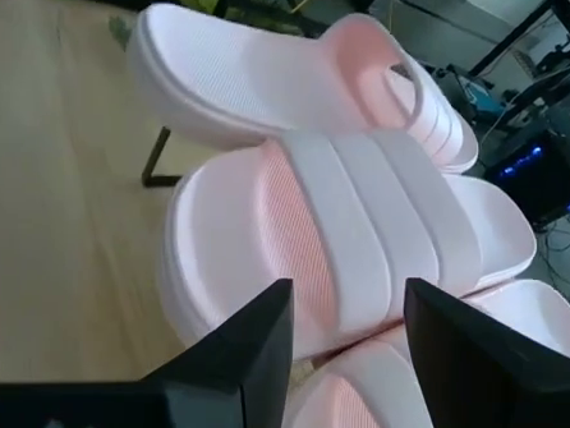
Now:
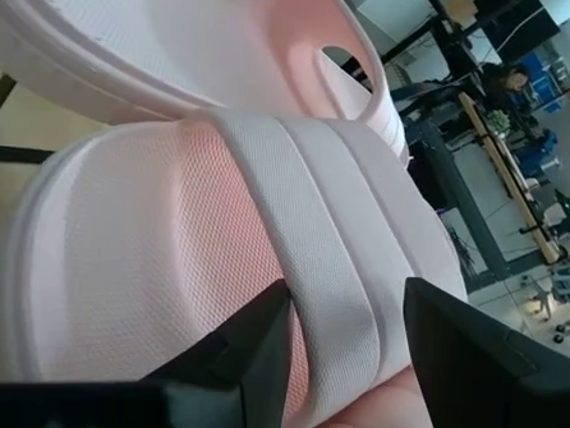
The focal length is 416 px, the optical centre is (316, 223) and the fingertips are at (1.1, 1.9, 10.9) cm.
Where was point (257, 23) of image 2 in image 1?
[330, 61]
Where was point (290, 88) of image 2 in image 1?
[362, 109]
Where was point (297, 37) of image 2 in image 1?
[367, 63]
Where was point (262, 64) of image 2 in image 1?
[333, 91]
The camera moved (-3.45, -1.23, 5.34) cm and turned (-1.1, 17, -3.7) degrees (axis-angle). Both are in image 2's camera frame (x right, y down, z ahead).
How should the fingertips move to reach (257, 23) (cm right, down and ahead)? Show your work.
Match in image 1: (330, 61)
Lens distortion: small
Without the rotation = (330, 61) rotated by (1.1, -17, 3.7) degrees = (215, 44)
Parallax in x = 215 - 257 = -42 px
Pixels from centre = 215 - 316 = -101 px
Depth = (focal length · move right - pixels from centre · move ahead) / parallax = (416 · (-3.45) - (-101) · 5.34) / (-42) = (-1435.2 - (-539.34)) / (-42) = -895.86 / (-42) = 21.3 cm
Right of the camera = (x - centre x) · depth / focal length = (257 - 316) · 21.3 / 416 = -3.0 cm
Down from the camera = (y - centre y) · depth / focal length = (23 - 223) · 21.3 / 416 = -10.2 cm
Offset = (right, down, depth) - fingertips = (-3.0, -10.2, 21.3) - (1.1, 1.9, 10.9) = (-4.1, -12.1, 10.4) cm
Between the fingers? no
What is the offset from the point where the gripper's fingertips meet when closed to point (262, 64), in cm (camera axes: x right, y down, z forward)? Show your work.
Match in image 1: (333, 91)
Lens distortion: small
Without the rotation = (333, 91) rotated by (1.1, -17, 3.7) degrees = (216, 75)
Parallax in x = 216 - 262 = -46 px
Pixels from centre = 216 - 316 = -100 px
Depth = (focal length · move right - pixels from centre · move ahead) / parallax = (416 · (-3.45) - (-100) · 5.34) / (-46) = (-1435.2 - (-534)) / (-46) = -901.2 / (-46) = 19.6 cm
Right of the camera = (x - centre x) · depth / focal length = (262 - 316) · 19.6 / 416 = -2.5 cm
Down from the camera = (y - centre y) · depth / focal length = (64 - 223) · 19.6 / 416 = -7.5 cm
Offset = (right, down, depth) - fingertips = (-2.5, -7.5, 19.6) - (1.1, 1.9, 10.9) = (-3.6, -9.4, 8.7) cm
Between the fingers? no
